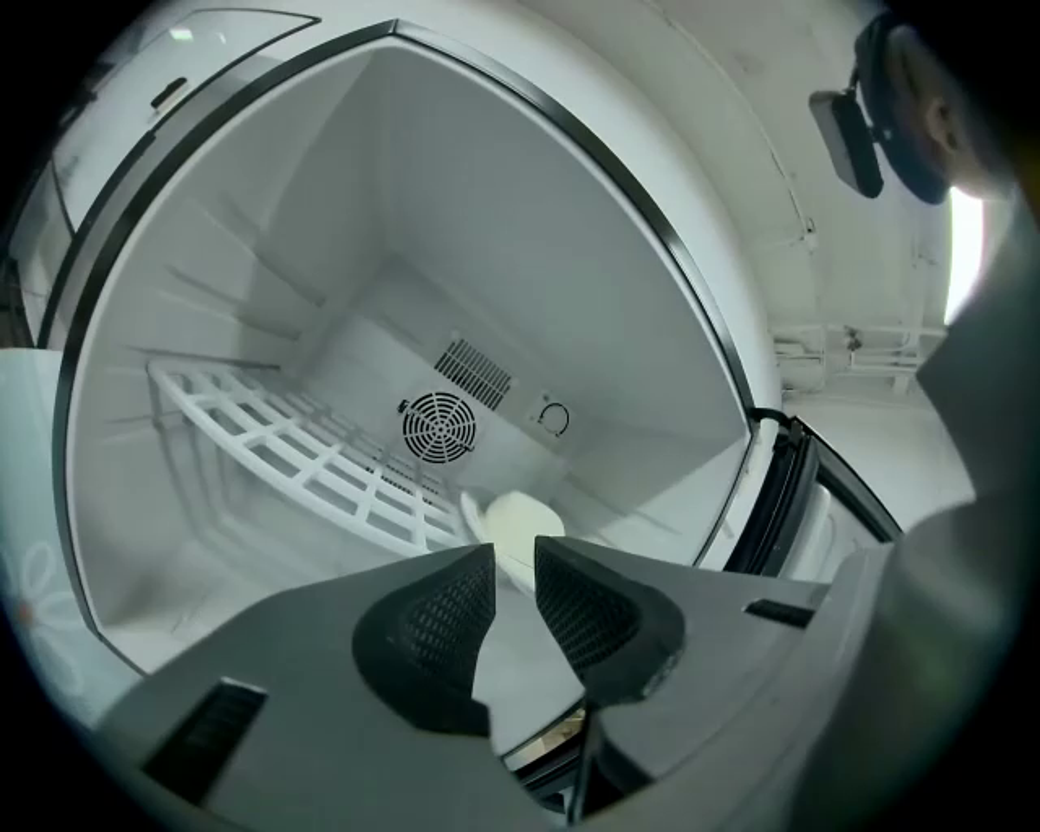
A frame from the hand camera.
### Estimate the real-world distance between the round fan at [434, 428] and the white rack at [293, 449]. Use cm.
15.3 cm

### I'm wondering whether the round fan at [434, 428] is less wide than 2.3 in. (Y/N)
N

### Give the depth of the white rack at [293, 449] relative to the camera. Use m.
0.107 m

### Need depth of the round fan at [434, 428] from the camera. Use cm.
25.7 cm

